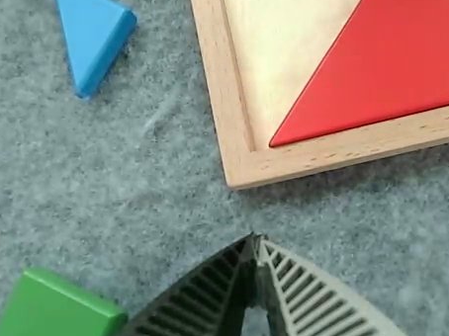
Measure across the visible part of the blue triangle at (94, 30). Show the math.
True size ≈ 2.4 cm
Endpoints: (65, 37), (135, 22)
Apparent size = sqrt((135 - 65)^2 + (37 - 22)^2) = 72 px
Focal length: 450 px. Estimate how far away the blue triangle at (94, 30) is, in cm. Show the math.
Depth = focal length * true size / apparent size = 450 * 2.4 / 72 = 15.0 cm
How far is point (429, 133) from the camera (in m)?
0.128
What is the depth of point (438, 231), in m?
0.131
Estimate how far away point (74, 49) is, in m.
0.149
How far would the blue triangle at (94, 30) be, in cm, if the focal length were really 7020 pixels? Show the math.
Depth = focal length * true size / apparent size = 7020 * 2.4 / 72 = 234.0 cm
